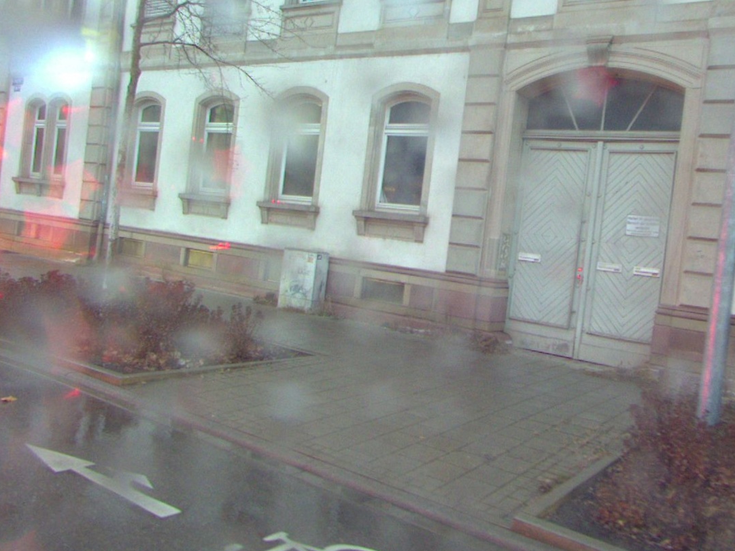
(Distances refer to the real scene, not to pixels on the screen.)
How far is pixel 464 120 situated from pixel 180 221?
7.13 m

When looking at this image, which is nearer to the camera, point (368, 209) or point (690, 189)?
point (690, 189)

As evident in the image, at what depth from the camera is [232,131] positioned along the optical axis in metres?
14.1

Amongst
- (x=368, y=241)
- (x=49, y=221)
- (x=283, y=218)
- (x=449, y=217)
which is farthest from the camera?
(x=49, y=221)

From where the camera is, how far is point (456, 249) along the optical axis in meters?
10.4

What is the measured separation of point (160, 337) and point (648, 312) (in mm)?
6282

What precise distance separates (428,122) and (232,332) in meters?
4.69

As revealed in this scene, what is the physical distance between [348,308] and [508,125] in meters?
4.08

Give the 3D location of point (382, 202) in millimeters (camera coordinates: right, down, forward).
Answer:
(280, -1213, 11661)

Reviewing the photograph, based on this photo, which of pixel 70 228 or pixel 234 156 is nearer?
pixel 234 156

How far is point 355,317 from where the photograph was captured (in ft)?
38.1

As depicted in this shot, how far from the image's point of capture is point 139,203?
1580 centimetres

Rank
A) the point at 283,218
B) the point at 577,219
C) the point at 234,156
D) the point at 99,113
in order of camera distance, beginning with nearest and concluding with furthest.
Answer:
the point at 577,219 < the point at 283,218 < the point at 234,156 < the point at 99,113

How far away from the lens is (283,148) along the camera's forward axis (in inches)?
519

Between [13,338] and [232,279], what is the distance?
18.8 ft

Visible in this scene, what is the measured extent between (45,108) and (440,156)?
1169 cm

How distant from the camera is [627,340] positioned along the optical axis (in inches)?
359

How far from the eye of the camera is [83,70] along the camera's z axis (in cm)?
1698

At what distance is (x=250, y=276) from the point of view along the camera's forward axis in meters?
13.3

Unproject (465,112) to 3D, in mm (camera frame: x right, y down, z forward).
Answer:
(1539, -2447, 10302)

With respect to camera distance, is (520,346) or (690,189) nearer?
(690,189)

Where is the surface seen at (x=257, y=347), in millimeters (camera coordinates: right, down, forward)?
(-1290, 826, 8309)

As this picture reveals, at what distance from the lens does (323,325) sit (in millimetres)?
10960
